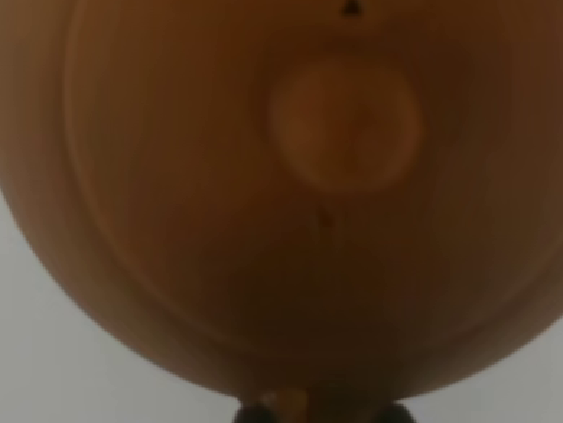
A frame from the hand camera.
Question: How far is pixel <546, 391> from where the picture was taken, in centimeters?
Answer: 30.8 centimeters

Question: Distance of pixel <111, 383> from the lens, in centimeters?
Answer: 33.1 centimeters

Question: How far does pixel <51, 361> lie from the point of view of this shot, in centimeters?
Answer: 33.7 centimeters

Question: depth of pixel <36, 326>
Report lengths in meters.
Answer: 0.336 meters

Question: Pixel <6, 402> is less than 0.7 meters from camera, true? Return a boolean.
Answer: true

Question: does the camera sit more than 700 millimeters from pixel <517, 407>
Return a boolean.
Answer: false

